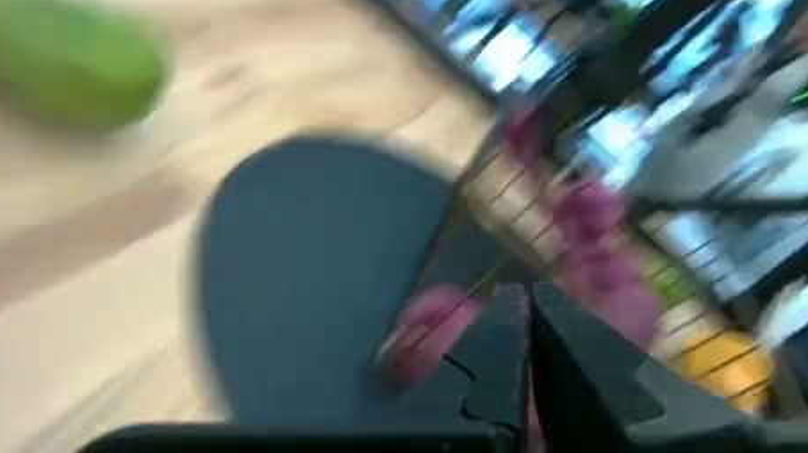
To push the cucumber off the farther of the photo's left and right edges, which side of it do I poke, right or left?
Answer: left
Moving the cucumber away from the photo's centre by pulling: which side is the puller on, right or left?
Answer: left
